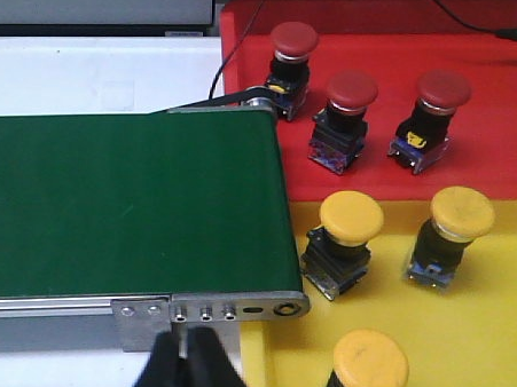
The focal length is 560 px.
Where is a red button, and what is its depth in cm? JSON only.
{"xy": [444, 89], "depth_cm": 40.5}
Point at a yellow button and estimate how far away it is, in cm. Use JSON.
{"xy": [369, 362], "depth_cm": 28.7}
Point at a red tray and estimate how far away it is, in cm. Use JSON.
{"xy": [396, 38], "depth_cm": 56.6}
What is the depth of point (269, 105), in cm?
41.4
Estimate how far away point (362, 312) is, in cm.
38.7
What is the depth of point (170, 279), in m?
0.325
